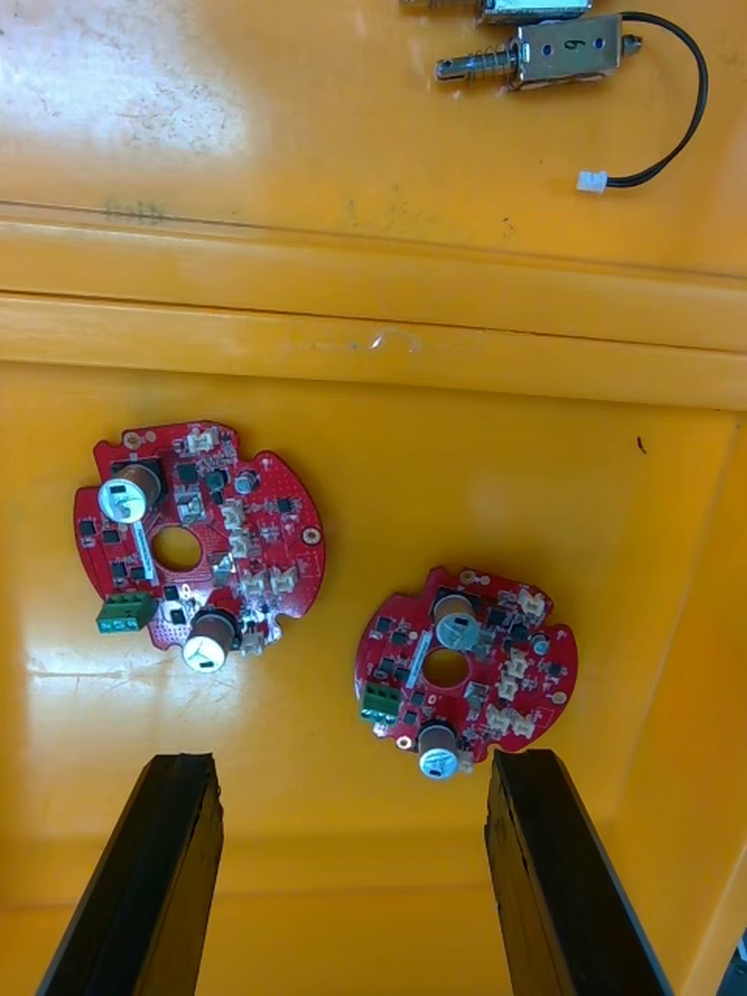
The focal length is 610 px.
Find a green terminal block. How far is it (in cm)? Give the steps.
Position in the image: (136, 610)
Edges: (99, 615), (156, 609)
Span in pixels = sqrt((156 - 99)^2 + (615 - 609)^2) = 57 px
Physical span: about 2.0 cm
Depth = focal length * physical span / span in pixels = 610 * 2.0 / 57 = 21.4 cm
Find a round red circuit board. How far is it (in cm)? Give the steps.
Position in the image: (517, 676)
Edges: (366, 630), (567, 702)
Span in pixels = sqrt((567 - 366)^2 + (702 - 630)^2) = 214 px
Physical span: about 9.1 cm
Depth = focal length * physical span / span in pixels = 610 * 9.1 / 214 = 25.9 cm
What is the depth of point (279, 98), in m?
0.183
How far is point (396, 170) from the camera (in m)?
0.193
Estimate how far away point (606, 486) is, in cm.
24.1
